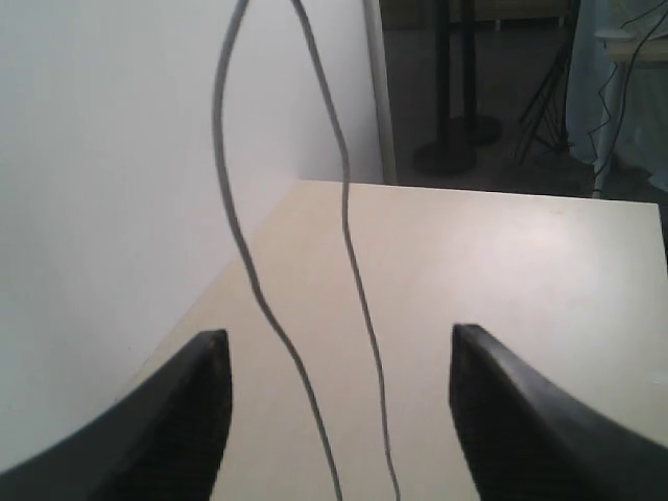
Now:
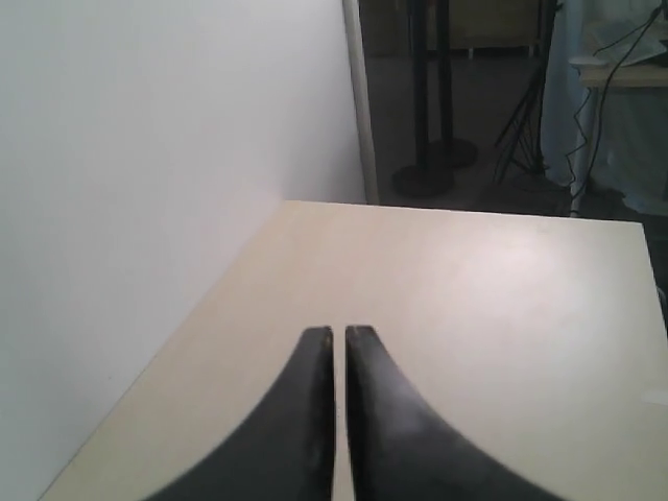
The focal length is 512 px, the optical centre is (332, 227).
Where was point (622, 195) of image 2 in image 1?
[649, 174]
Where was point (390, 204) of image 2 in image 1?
[410, 181]
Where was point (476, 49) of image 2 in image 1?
[504, 21]
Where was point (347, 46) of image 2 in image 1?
[364, 22]
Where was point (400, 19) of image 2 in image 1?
out of view
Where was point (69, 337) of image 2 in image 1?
[89, 313]
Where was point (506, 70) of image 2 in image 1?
[533, 43]
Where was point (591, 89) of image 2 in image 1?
[617, 63]
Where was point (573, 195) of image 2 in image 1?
[595, 174]
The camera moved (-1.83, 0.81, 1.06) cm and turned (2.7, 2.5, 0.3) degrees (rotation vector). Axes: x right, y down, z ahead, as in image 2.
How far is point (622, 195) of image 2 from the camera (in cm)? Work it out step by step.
Same point in image 1: (649, 174)
Lens distortion: small
Corrected for the turn = (649, 174) rotated by (-2.7, -2.5, -0.3) degrees = (618, 198)
Disparity in x = 618 − 622 = -4 px, too small to triangulate
Estimated depth ≈ 231.0 cm
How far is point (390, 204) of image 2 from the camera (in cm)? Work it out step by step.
Same point in image 1: (410, 181)
Lens distortion: small
Corrected for the turn = (410, 181) rotated by (-2.7, -2.5, -0.3) degrees = (387, 205)
Disparity in x = 387 − 390 = -3 px, too small to triangulate
Estimated depth ≈ 255.3 cm
